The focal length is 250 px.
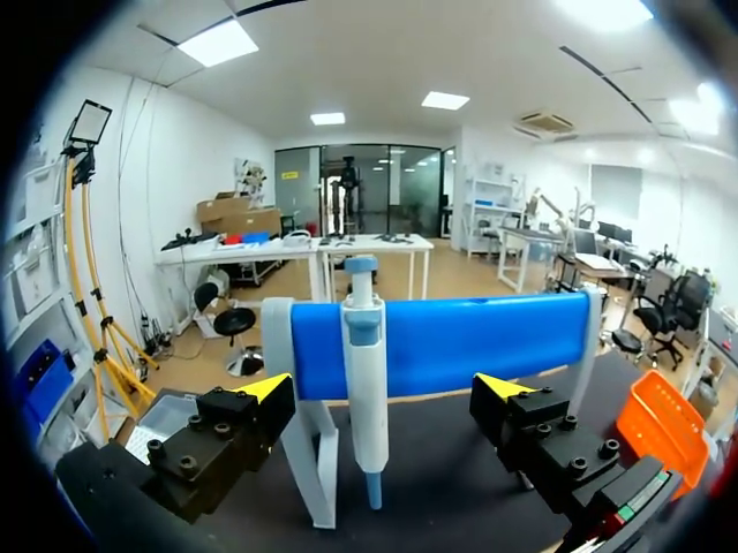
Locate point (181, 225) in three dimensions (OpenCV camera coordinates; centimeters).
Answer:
(-229.1, -72.8, 204.6)

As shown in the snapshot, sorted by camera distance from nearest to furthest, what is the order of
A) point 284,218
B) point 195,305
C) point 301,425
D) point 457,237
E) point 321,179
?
point 301,425
point 195,305
point 284,218
point 457,237
point 321,179

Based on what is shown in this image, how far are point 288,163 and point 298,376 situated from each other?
20.016 ft

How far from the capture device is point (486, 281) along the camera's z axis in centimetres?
315.1

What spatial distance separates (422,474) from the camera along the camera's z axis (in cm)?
26.5

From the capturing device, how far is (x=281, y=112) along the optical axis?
9.974 ft

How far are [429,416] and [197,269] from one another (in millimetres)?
3054

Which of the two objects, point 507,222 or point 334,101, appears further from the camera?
point 507,222

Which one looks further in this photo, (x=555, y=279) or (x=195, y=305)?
(x=555, y=279)

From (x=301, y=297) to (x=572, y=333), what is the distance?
8.830 feet

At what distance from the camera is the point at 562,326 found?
0.564ft

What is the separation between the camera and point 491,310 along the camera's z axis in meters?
0.16

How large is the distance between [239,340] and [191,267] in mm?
1410

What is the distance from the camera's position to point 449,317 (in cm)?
16.1

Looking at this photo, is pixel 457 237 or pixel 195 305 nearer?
pixel 195 305

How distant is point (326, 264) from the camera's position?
1643 millimetres

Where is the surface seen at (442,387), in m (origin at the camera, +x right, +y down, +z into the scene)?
(0.045, 0.073, 0.166)

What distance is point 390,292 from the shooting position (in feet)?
9.18

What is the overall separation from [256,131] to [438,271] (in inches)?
172.31

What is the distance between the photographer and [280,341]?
0.482 ft

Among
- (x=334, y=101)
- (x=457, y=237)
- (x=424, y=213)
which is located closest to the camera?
(x=334, y=101)

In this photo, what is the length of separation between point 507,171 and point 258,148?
4.96 meters

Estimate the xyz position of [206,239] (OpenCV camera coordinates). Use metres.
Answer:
(-1.442, -0.410, 1.623)
